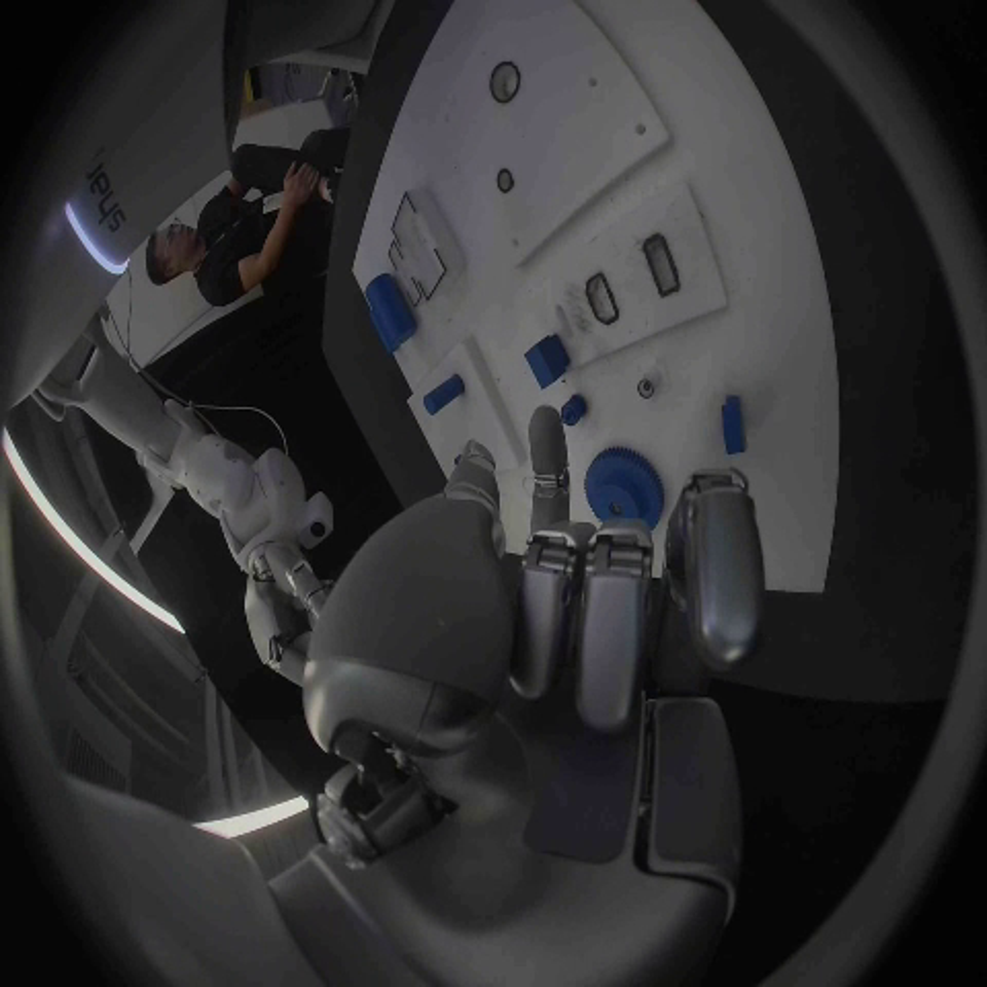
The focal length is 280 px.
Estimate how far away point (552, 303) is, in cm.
16.0
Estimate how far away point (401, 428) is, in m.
0.440
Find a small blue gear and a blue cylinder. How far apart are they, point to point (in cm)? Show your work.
Small blue gear: at (626, 484), depth ≈ 18.4 cm
Blue cylinder: at (391, 317), depth ≈ 25.4 cm
Difference across the image ≈ 24.0 cm
Depth difference = 25.4 - 18.4 = 7.0 cm
Straight-line distance = √(difference across the image² + depth difference²) = √(24.0² + 7.0²) = 25.0 cm
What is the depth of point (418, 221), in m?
0.175
